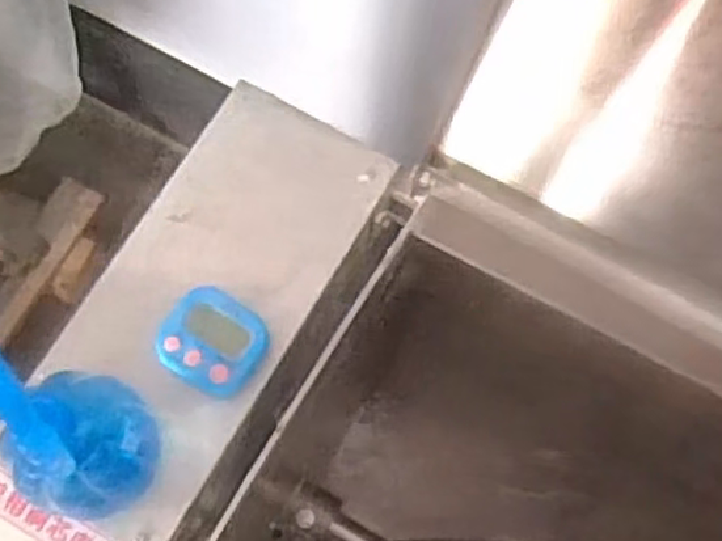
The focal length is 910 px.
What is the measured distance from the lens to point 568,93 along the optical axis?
46.84 inches

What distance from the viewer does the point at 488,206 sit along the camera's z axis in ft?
2.157

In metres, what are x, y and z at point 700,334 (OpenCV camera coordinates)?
(0.239, 0.045, 0.645)

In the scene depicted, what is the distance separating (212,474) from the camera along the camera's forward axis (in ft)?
1.981

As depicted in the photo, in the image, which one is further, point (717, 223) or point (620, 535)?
point (620, 535)

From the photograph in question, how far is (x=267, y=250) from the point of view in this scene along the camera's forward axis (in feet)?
2.447

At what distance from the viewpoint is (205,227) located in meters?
0.698

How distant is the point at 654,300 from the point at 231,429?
0.312m

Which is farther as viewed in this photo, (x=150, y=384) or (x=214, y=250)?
(x=214, y=250)

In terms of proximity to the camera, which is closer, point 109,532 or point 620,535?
point 109,532

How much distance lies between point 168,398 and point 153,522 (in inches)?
3.20

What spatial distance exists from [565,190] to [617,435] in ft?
1.138

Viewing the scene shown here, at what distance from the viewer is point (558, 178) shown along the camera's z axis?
1200 mm

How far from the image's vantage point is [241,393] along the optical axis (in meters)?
0.613

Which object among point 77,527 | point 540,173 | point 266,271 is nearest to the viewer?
point 77,527

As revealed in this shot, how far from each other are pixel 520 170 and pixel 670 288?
1.871ft

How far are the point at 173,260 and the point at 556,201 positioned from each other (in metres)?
0.671

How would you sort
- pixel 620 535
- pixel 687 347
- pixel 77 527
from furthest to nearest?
pixel 620 535 > pixel 687 347 > pixel 77 527

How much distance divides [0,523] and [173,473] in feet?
0.388

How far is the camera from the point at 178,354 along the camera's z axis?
607 millimetres

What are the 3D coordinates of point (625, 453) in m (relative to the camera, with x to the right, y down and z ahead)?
(0.291, 0.202, 1.005)

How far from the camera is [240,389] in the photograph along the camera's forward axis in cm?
61.1

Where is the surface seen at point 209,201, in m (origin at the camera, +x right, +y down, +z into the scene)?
(-0.117, -0.054, 0.700)
